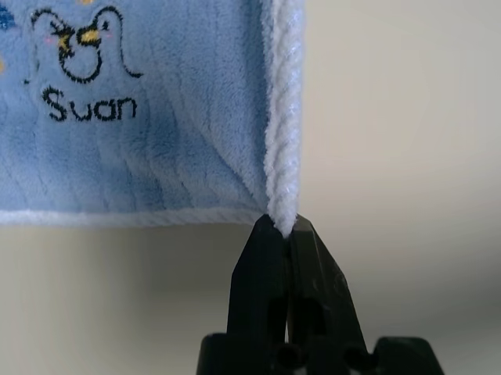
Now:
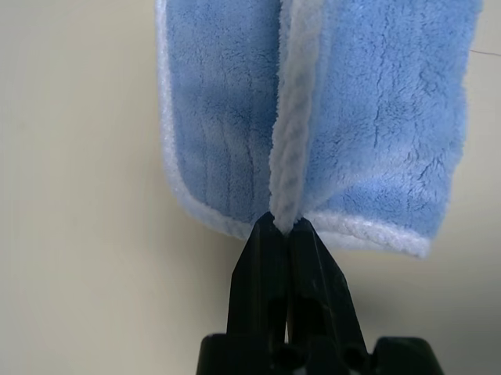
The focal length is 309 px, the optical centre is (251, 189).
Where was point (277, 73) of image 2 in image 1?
moved
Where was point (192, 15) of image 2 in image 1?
out of view
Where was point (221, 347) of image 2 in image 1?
on the gripper
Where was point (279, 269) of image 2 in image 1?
on the gripper
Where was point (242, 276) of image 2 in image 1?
on the gripper
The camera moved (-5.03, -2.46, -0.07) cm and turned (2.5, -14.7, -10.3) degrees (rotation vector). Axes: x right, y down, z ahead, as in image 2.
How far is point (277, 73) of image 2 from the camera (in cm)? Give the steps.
In image 1: it moved, so can't triangulate
Depth ≈ 11.4 cm
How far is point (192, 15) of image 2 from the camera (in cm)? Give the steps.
In image 1: out of view, so can't triangulate
Depth ≈ 11.9 cm
